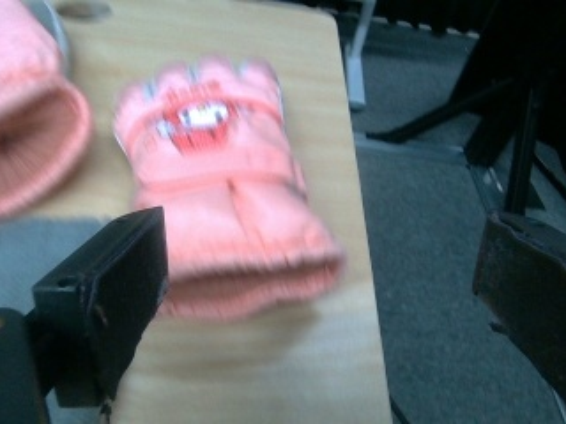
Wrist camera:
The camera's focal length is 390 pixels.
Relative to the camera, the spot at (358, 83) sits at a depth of 145.9 centimeters.
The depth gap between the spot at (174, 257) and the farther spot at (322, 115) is 16.0 centimeters.
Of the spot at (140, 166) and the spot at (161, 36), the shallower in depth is the spot at (140, 166).
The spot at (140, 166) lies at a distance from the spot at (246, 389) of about 10.8 centimeters.
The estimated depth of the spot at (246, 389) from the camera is 15.8 centimeters.
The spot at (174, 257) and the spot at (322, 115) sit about 19.7 centimeters from each other.
